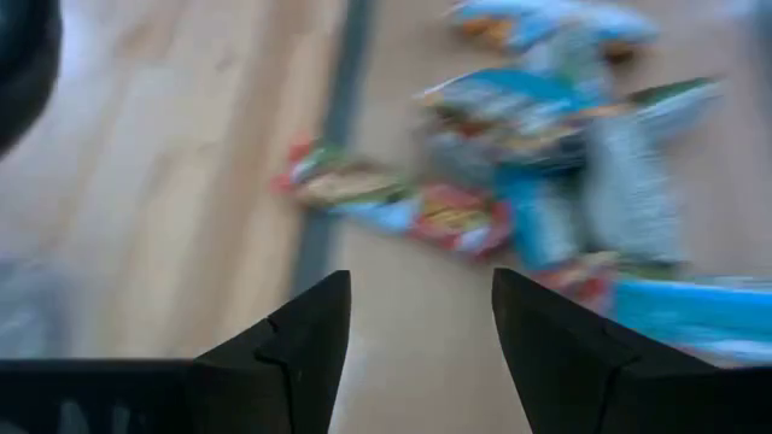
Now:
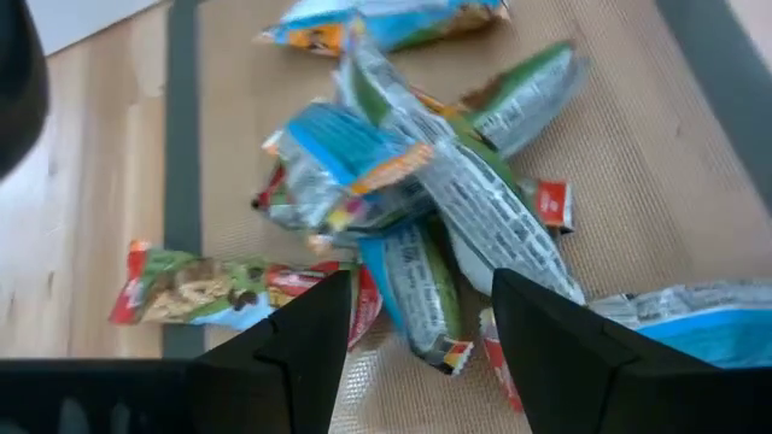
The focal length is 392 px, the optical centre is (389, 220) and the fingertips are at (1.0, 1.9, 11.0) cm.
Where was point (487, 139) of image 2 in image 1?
[640, 126]
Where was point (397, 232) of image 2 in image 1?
[546, 176]
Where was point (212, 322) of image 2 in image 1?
[356, 214]
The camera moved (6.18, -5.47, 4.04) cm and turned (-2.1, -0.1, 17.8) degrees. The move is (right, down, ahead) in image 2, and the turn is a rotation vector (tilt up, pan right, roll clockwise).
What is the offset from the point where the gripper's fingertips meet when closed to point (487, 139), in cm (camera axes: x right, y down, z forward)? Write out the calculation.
Match in image 1: (640, 126)
Lens distortion: small
With the camera's turn undone = (640, 126) rotated by (2.1, 0.1, -17.8) degrees = (601, 37)
Parallax in x = 601 - 487 = 114 px
Pixels from centre = 601 - 389 = 212 px
Depth = (focal length * move right - pixels from centre * move ahead) / parallax = (392 * 6.18 - 212 * 4.04) / 114 = (2422.56 - 856.48) / 114 = 1566.08 / 114 = 13.7 cm
Right of the camera = (x - centre x) * depth / focal length = (487 - 389) * 13.7 / 392 = 3.4 cm
Down from the camera = (y - centre y) * depth / focal length = (139 - 220) * 13.7 / 392 = -2.8 cm
Offset = (right, down, depth) - fingertips = (3.4, -2.8, 13.7) - (1.0, 1.9, 11.0) = (2.4, -4.7, 2.7) cm
Is that point where the fingertips would close? no
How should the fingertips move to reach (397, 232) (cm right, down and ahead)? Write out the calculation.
Match in image 1: (546, 176)
Lens distortion: small
With the camera's turn undone = (546, 176) rotated by (2.1, 0.1, -17.8) degrees = (525, 115)
Parallax in x = 525 - 397 = 128 px
Pixels from centre = 525 - 389 = 136 px
Depth = (focal length * move right - pixels from centre * move ahead) / parallax = (392 * 6.18 - 136 * 4.04) / 128 = (2422.56 - 549.44) / 128 = 1873.12 / 128 = 14.6 cm
Right of the camera = (x - centre x) * depth / focal length = (397 - 389) * 14.6 / 392 = 0.3 cm
Down from the camera = (y - centre y) * depth / focal length = (232 - 220) * 14.6 / 392 = 0.4 cm
Offset = (right, down, depth) - fingertips = (0.3, 0.4, 14.6) - (1.0, 1.9, 11.0) = (-0.7, -1.5, 3.6) cm
Is that point where the fingertips would close? no
